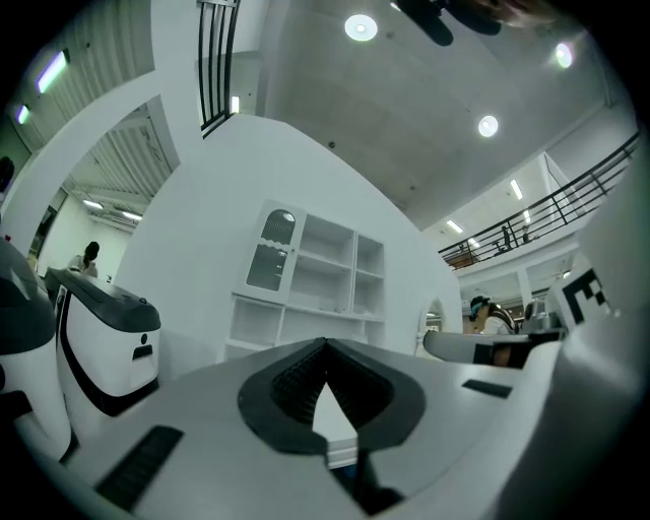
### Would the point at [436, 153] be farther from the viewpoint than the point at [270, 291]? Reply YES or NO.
YES.

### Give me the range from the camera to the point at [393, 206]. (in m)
1.94

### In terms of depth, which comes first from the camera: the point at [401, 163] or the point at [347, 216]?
point at [347, 216]

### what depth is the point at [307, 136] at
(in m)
1.91

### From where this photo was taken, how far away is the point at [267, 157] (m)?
1.48

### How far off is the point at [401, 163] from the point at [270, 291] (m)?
5.52

